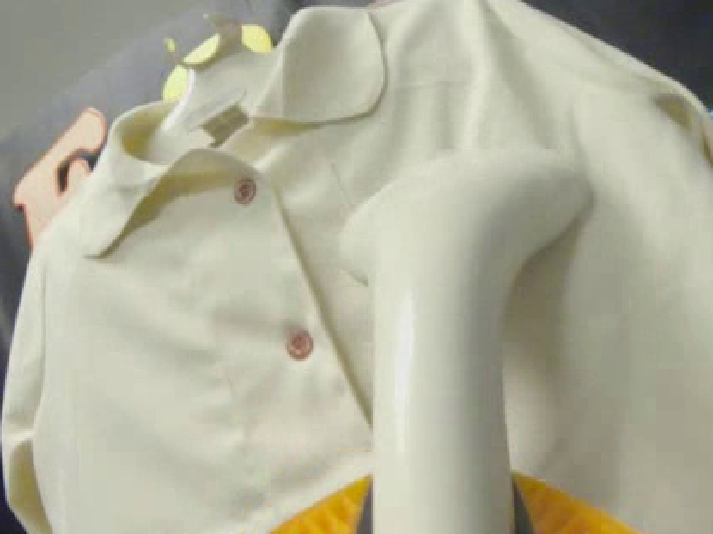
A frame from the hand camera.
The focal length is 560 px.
Q: Estimate the distance from the camera to the cream short-sleeved shirt at pixel (x=196, y=356).
A: 27.2 cm
Q: Distance from the cream short-sleeved shirt at pixel (x=196, y=356) to point (x=572, y=370)?
A: 17.7 cm
Q: So how far away from us is point (x=571, y=395) in this picture?
A: 19.9 cm
Q: what is distance of point (x=423, y=150) to the camera
A: 27.4 cm
Q: How much distance lies between point (x=52, y=287) and point (x=184, y=452), point to point?
A: 17.9 cm
Q: Compare the depth of point (x=572, y=370) and point (x=184, y=452). Which is farther?
A: point (x=184, y=452)
Q: How far is point (x=210, y=366) from where the picture was taken?
A: 26.7 cm
